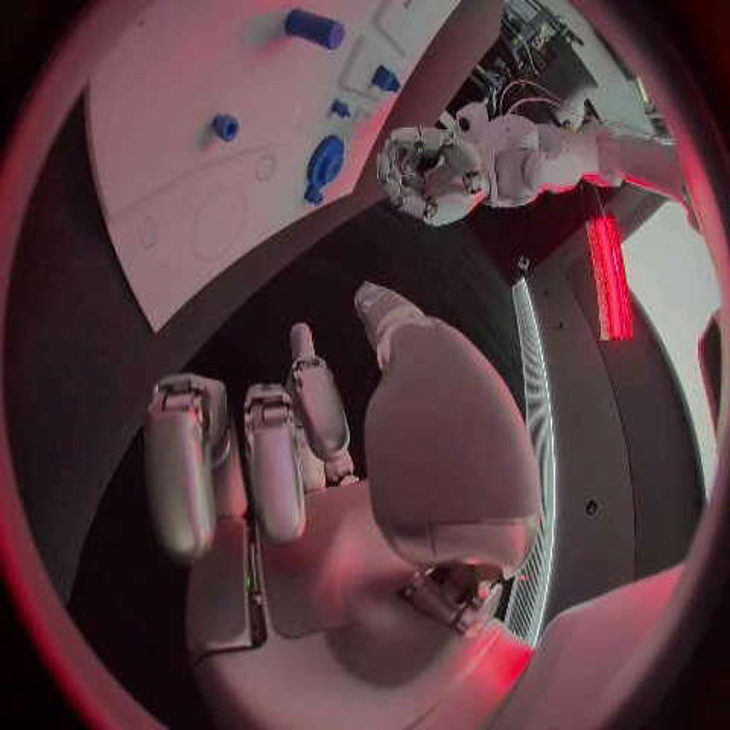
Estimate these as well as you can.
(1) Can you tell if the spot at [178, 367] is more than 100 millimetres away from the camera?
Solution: Yes
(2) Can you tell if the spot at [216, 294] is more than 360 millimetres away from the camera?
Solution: No
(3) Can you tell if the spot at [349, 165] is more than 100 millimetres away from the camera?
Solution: Yes
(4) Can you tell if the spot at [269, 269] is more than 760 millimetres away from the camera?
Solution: No
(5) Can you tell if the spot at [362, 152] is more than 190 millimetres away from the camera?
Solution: Yes
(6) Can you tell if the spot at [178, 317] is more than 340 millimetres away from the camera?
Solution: No
